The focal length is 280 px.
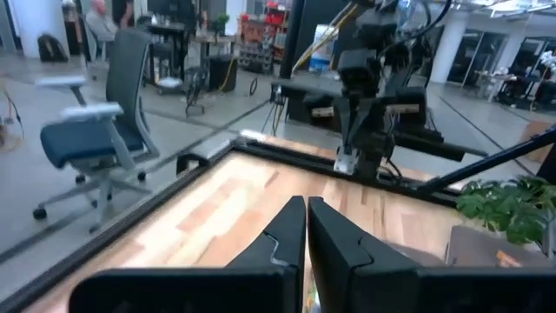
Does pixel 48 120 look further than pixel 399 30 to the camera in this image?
Yes

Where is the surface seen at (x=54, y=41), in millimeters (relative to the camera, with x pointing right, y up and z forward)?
(-3588, 1869, 4416)

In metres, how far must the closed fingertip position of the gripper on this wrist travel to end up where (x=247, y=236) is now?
0.40

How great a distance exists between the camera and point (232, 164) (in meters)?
0.71

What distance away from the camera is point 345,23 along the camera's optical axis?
1.19 metres

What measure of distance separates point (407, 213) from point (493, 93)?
563.9 centimetres

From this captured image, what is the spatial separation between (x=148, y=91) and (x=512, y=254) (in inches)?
174.02

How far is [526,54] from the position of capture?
4583 mm

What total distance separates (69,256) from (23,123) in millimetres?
3171

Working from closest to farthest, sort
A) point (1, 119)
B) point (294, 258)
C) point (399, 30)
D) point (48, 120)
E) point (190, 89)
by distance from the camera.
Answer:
1. point (294, 258)
2. point (399, 30)
3. point (1, 119)
4. point (48, 120)
5. point (190, 89)

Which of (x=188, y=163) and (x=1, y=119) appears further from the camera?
(x=1, y=119)

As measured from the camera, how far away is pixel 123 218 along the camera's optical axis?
1.518 feet

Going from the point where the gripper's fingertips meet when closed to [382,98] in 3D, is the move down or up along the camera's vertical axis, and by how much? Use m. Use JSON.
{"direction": "up", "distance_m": 0.109}

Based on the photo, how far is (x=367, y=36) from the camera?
0.44 m

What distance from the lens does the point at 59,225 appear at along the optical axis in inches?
61.94

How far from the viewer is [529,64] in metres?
4.60

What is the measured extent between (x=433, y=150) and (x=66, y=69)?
18.164 ft

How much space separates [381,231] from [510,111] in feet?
19.68

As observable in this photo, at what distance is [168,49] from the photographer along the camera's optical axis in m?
3.96

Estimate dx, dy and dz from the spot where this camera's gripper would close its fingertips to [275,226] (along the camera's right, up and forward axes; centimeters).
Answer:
(-1.1, 0.0, -3.1)

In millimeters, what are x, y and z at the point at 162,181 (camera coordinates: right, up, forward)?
(-881, -164, 2088)

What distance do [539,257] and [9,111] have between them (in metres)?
3.78

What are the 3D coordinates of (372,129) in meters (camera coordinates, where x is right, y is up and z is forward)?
(0.143, 0.046, 0.438)

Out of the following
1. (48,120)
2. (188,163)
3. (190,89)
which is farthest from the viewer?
(190,89)

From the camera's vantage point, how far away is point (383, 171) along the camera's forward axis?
752 millimetres

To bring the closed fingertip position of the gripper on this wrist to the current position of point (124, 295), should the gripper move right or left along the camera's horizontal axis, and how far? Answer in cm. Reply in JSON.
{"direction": "left", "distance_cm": 3.0}

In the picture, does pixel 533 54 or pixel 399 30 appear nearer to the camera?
pixel 399 30
